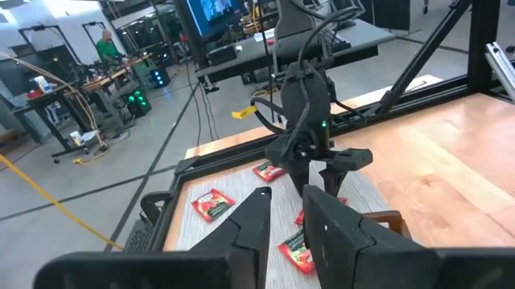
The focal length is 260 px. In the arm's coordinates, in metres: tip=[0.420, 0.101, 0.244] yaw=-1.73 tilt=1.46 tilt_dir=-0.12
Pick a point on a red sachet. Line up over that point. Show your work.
Red sachet: at (213, 203)
Where the gripper would land: below the image
Error right in the image ≈ -0.186 m
Error up in the image ≈ 0.332 m
Image right, in the arm's axes = (cos(yaw), sin(yaw)) = (cos(-1.73), sin(-1.73)) = (-0.159, -0.987)
Image up, in the arm's axes = (-sin(yaw), cos(yaw)) = (0.987, -0.159)
Move = error right × image right + error up × image up = -0.186 × (-0.159, -0.987) + 0.332 × (0.987, -0.159) = (0.357, 0.131) m
Target = tip + move = (0.420, 0.101) + (0.357, 0.131) = (0.777, 0.232) m
Distance to move = √(0.357² + 0.131²) = 0.380 m
Lined up before moving (within 0.02 m)? 0.380 ≥ 0.02, so no
